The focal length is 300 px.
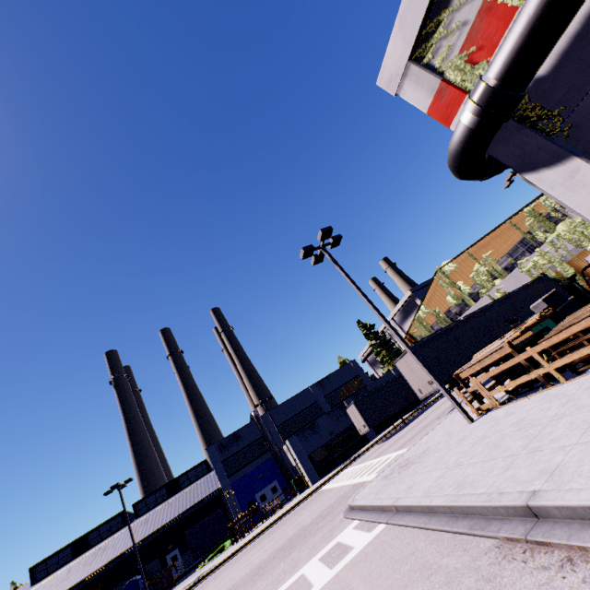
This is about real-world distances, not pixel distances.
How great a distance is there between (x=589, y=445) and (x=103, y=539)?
54.4 m

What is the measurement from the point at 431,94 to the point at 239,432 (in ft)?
132

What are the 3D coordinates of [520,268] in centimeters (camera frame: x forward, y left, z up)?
(2519, -1924, 224)

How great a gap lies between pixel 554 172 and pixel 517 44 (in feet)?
10.3

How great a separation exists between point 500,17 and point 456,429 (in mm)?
12959

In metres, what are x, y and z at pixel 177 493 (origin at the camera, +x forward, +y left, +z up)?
(42.28, 16.85, -28.47)

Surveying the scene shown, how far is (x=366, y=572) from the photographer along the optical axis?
254 inches

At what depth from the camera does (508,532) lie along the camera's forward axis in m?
4.46

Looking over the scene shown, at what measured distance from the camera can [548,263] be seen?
23.2 m

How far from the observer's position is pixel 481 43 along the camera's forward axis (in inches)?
313

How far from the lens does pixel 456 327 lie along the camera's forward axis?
1938 centimetres

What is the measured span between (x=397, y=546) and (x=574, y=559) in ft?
13.7

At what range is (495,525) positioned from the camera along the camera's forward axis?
15.9 ft

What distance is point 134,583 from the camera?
31078 mm

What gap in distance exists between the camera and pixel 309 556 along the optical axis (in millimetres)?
10211

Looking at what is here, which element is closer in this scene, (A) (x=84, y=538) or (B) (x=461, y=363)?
(B) (x=461, y=363)

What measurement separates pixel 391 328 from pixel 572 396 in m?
6.29

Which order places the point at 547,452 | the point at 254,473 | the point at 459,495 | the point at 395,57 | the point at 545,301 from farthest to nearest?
the point at 254,473 > the point at 545,301 > the point at 395,57 > the point at 459,495 > the point at 547,452

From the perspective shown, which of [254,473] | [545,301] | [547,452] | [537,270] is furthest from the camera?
[254,473]

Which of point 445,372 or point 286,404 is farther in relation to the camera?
point 286,404

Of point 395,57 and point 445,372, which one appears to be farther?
point 445,372

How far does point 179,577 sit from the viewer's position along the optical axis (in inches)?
1316

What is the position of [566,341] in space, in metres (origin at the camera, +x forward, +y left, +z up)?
(8.55, -7.87, -1.35)
